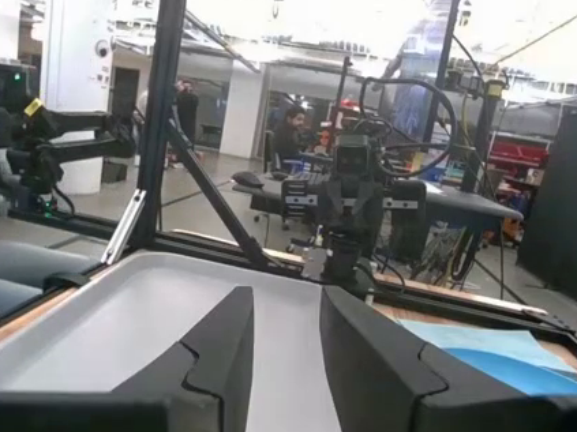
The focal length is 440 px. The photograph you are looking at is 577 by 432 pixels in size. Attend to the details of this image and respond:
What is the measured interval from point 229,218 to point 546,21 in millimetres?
4822

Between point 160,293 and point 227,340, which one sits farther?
point 160,293

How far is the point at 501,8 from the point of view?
4530 millimetres

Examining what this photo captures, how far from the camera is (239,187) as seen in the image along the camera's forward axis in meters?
1.351

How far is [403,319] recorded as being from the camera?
697 mm

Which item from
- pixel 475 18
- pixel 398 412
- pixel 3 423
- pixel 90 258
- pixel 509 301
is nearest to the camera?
pixel 3 423

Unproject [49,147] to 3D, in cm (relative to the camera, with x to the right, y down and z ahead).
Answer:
(-42.3, -12.1, 75.2)

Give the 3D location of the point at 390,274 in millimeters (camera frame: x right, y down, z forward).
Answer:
(195, 114, 881)

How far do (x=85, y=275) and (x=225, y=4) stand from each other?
485.1 cm

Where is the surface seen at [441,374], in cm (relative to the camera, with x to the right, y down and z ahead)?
(2.2, 2.3, 6.6)

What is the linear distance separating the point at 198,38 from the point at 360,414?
5.290 metres

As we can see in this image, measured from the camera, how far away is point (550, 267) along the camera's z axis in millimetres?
4508

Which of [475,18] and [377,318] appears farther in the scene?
[475,18]

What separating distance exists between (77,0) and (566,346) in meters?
3.918

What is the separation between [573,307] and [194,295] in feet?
14.156

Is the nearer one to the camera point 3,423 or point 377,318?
point 3,423

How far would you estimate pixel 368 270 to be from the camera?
31.61 inches

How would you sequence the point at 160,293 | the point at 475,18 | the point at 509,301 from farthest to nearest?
the point at 475,18
the point at 509,301
the point at 160,293

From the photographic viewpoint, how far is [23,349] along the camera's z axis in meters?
0.394

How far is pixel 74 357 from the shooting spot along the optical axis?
1.378 ft

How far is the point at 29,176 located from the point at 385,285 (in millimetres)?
677

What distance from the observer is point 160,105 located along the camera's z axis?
756mm

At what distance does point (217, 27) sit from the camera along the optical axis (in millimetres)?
4897
